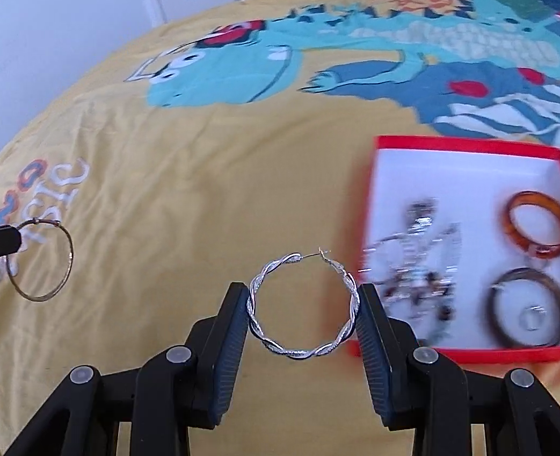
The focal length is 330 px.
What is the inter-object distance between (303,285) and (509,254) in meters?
0.179

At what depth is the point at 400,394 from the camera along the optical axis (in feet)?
0.217

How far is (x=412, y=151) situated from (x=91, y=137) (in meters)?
0.537

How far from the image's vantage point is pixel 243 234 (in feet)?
1.025

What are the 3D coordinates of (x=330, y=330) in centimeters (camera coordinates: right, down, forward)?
(3.6, 7.6, 23.5)

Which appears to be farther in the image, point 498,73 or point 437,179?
point 498,73

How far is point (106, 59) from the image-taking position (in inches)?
37.69

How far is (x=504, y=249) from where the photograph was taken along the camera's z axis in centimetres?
23.6

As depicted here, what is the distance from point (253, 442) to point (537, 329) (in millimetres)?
223

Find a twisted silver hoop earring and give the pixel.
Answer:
[303, 307]

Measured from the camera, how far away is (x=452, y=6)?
25.19 inches

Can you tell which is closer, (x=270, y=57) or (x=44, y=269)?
(x=44, y=269)

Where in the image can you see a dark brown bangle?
(528, 307)

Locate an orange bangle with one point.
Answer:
[539, 226]

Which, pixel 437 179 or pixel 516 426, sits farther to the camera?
pixel 437 179

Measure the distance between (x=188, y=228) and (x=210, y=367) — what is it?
27.0cm

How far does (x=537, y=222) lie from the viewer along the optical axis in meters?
0.239

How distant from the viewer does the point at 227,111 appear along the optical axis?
0.464m

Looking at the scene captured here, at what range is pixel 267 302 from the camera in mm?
262

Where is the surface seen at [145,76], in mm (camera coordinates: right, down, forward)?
(-324, -350, 677)
